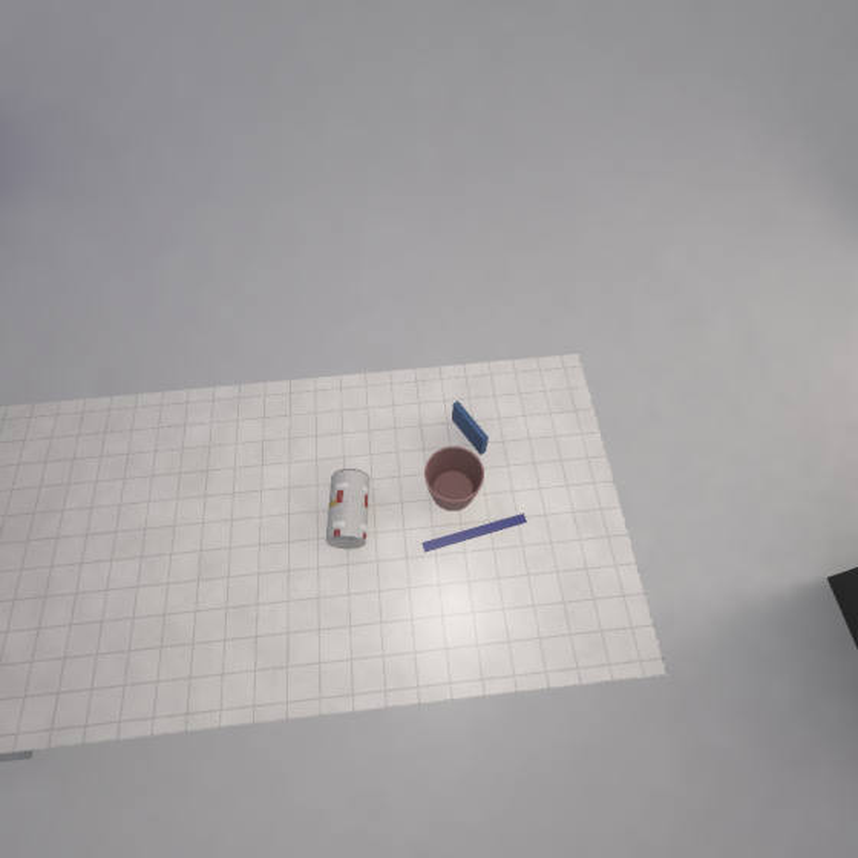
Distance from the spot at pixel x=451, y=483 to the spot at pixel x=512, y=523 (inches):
5 inches
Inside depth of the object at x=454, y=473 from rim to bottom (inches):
3 inches
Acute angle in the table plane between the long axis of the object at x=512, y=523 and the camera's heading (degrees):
74 degrees
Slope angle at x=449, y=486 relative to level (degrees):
0 degrees
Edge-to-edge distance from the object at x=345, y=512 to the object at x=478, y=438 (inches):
8 inches
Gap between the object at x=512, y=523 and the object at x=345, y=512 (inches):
4 inches
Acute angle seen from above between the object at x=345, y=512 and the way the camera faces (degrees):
1 degree
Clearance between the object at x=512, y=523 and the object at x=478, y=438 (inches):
5 inches
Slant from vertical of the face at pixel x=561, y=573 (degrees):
90 degrees
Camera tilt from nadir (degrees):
27 degrees
